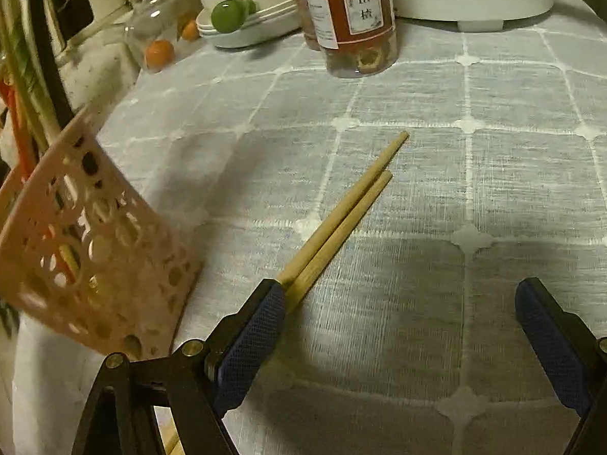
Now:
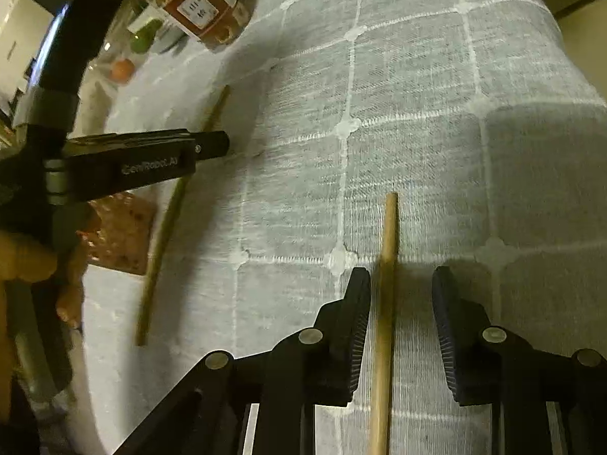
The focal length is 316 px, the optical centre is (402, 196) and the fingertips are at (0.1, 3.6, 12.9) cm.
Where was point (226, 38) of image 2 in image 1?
[368, 63]
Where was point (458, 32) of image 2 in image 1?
out of view
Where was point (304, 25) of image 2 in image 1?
[503, 94]
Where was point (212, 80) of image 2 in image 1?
[344, 110]
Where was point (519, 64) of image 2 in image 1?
out of view
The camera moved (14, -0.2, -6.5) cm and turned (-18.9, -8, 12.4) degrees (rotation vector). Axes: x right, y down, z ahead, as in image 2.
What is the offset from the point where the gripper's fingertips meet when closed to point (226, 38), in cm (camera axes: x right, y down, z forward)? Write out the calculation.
In image 1: (368, 63)
Lens distortion: too large to triangulate
Depth by eye ≈ 23.4 cm
Right of the camera ≈ -16.5 cm
Down from the camera ≈ -14.8 cm
From the fingertips = (right, down, depth) − fingertips = (-16.5, -14.8, 23.4) − (0.1, 3.6, 12.9) = (-16.6, -18.4, 10.5) cm
Would the fingertips close on that exact spot? no
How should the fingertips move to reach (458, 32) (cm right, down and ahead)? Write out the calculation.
In image 1: out of view, so can't triangulate
Depth by eye ≈ 15.6 cm
Right of the camera ≈ 3.1 cm
Down from the camera ≈ -9.1 cm
From the fingertips = (right, down, depth) − fingertips = (3.1, -9.1, 15.6) − (0.1, 3.6, 12.9) = (3.0, -12.7, 2.7) cm
Would the fingertips close on that exact spot? no
